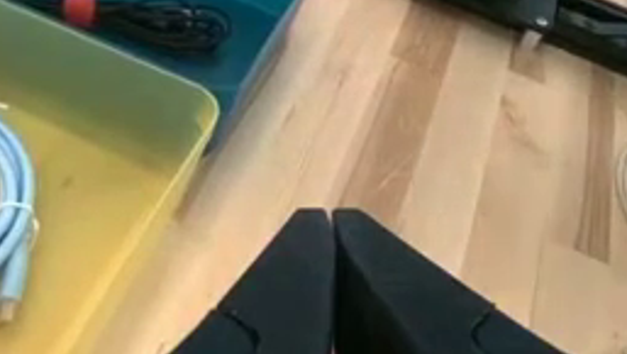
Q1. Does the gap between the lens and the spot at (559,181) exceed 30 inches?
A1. no

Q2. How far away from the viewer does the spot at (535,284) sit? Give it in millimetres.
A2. 479 millimetres

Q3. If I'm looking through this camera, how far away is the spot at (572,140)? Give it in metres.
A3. 0.582 metres

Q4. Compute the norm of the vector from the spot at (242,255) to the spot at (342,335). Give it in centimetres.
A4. 34.5 centimetres

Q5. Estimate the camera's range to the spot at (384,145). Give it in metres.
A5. 0.524 metres

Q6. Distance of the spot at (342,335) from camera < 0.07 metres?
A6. no

